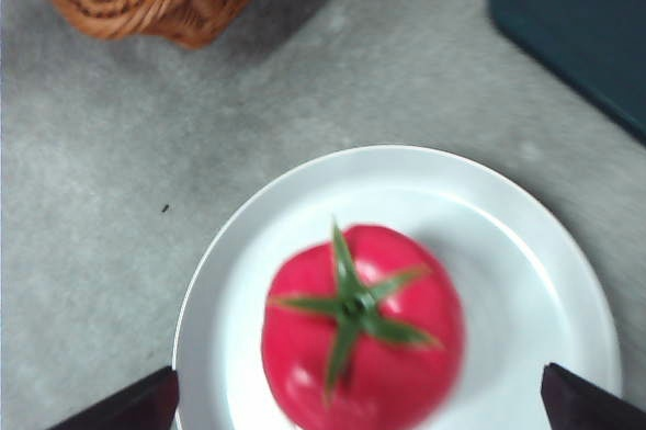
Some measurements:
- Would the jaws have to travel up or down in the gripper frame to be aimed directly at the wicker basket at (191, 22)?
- Up.
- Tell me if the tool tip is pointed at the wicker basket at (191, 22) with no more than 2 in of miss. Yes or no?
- no
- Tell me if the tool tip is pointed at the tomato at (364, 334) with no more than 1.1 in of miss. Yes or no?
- yes
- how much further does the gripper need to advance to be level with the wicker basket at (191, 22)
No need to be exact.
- 7 in.
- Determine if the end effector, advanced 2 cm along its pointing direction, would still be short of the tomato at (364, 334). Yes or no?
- yes
